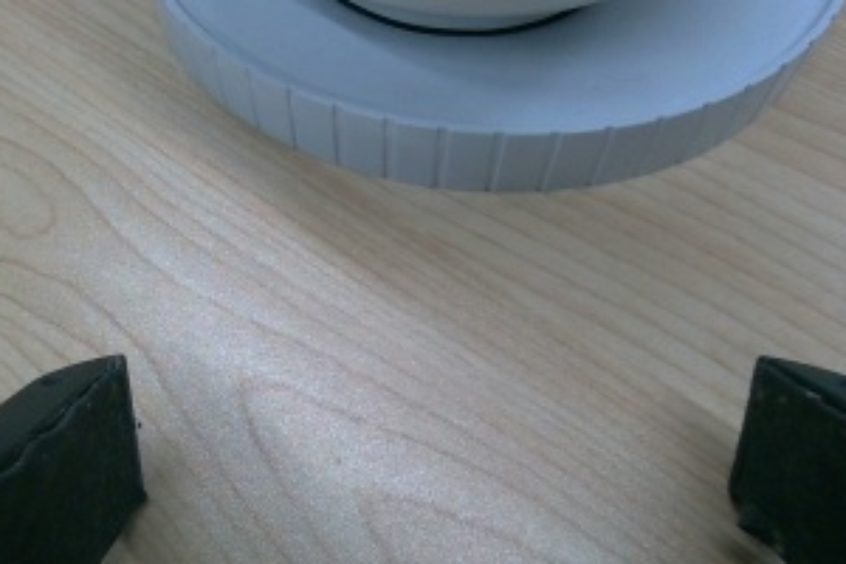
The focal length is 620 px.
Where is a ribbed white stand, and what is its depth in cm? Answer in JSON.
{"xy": [489, 128], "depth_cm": 11.0}
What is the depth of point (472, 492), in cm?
9.5
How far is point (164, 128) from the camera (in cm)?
13.0
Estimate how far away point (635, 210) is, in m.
0.120
